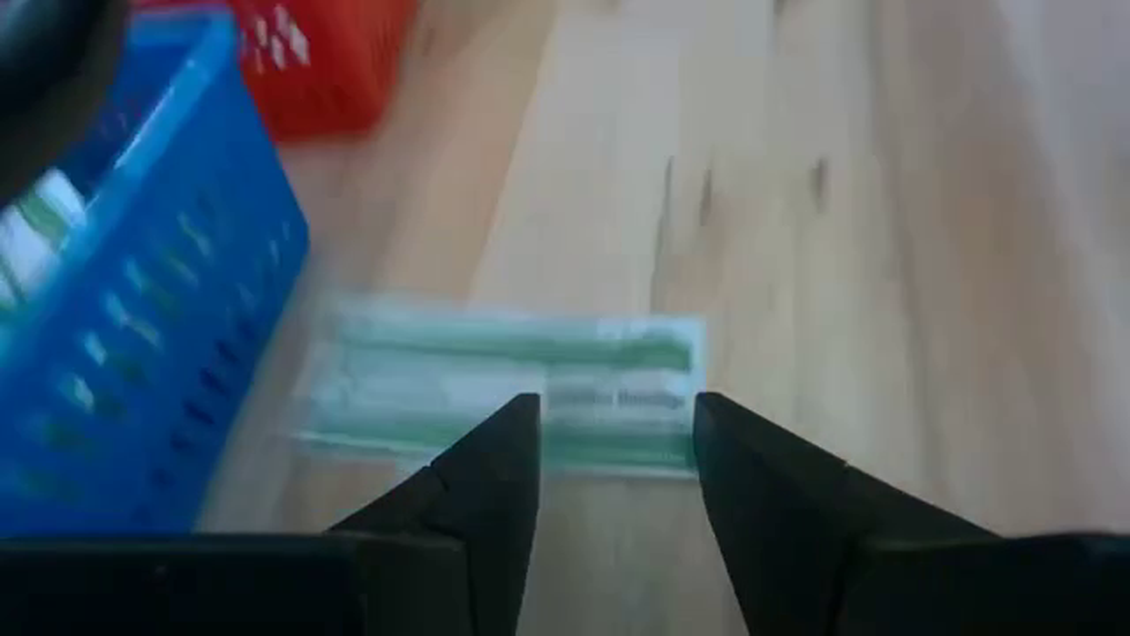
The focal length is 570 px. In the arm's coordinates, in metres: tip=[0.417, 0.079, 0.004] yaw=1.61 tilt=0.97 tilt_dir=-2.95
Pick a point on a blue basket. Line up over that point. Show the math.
Blue basket: pixel (122, 265)
Spot straight below the gripper: (628, 440)
Offset right in the picture ≈ -0.076 m
Offset up in the picture ≈ 0.016 m
Picture right, in the arm's axes = (cos(yaw), sin(yaw)) = (cos(1.61), sin(1.61)) = (-0.039, 0.999)
Picture up, in the arm's axes = (-sin(yaw), cos(yaw)) = (-0.999, -0.039)
Move = offset right * picture right + offset up * picture up = -0.076 * (-0.039, 0.999) + 0.016 * (-0.999, -0.039) = (-0.013, -0.077) m
Goal = tip + move = (0.417, 0.079) + (-0.013, -0.077) = (0.404, 0.002) m
Distance to move = sqrt((-0.013)^2 + (-0.077)^2) = 0.078 m
Already lined up (within 0.02 m)? 0.078 >= 0.02, so no
